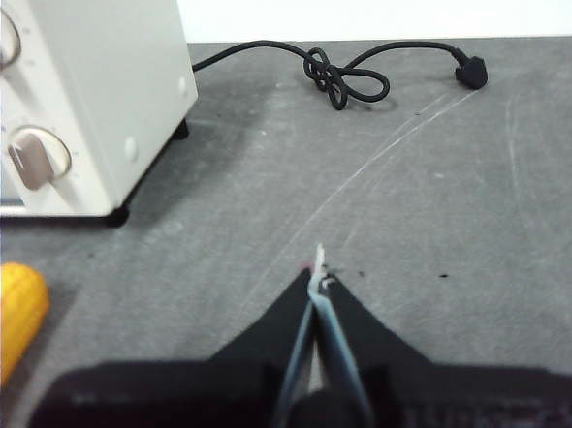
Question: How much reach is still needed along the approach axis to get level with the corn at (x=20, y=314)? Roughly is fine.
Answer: 9 centimeters in the pointing direction.

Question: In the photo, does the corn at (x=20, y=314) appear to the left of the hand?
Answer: Yes.

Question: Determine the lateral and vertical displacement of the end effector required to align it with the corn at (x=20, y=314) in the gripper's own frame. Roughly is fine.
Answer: Shift 16 centimeters to the left and 8 centimeters down.

